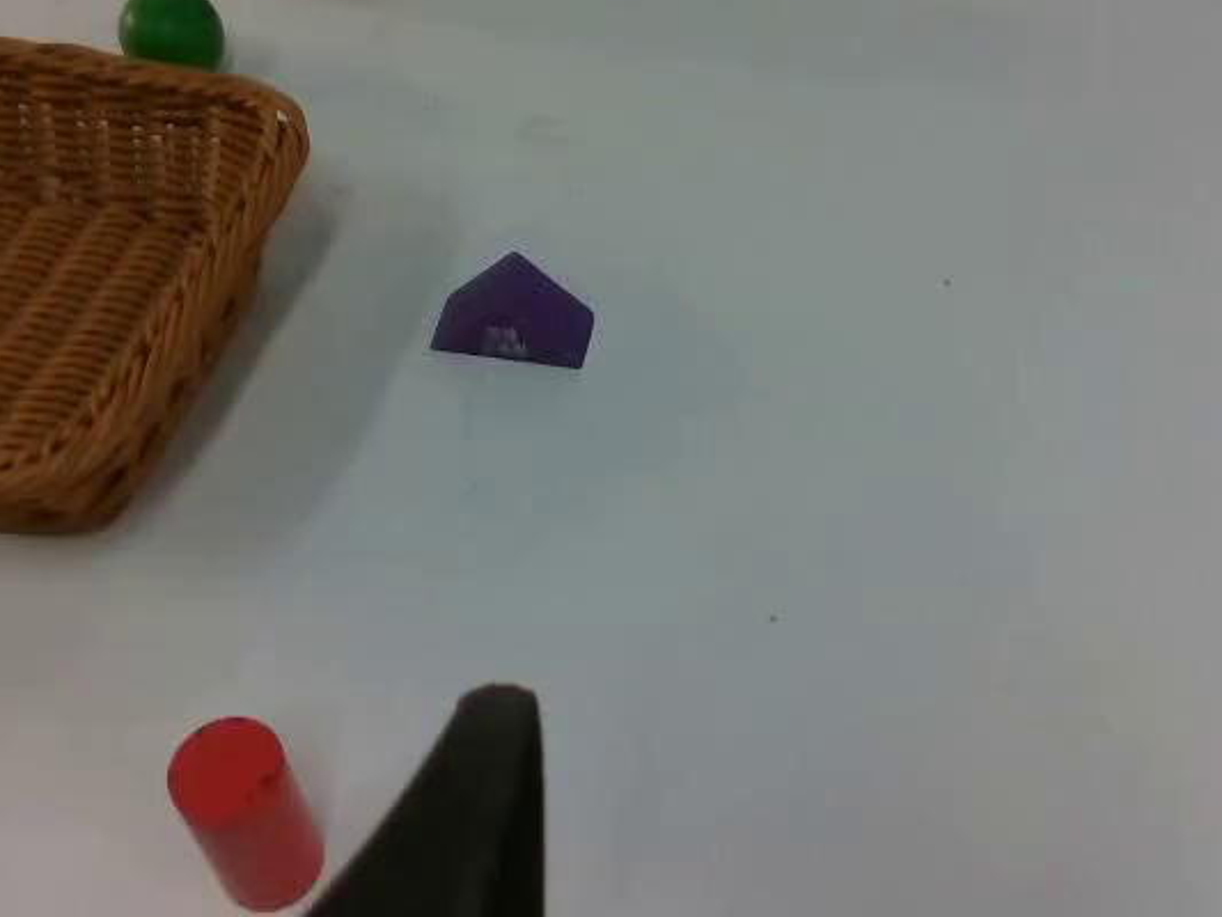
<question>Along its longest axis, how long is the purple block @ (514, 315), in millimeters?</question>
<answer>54 mm</answer>
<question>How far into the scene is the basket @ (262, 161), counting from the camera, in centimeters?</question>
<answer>49.5 cm</answer>
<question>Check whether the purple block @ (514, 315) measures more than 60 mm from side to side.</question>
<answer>no</answer>
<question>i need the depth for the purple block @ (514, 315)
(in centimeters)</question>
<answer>50.0 cm</answer>
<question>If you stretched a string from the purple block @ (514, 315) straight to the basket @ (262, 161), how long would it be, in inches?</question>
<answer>4.1 in</answer>
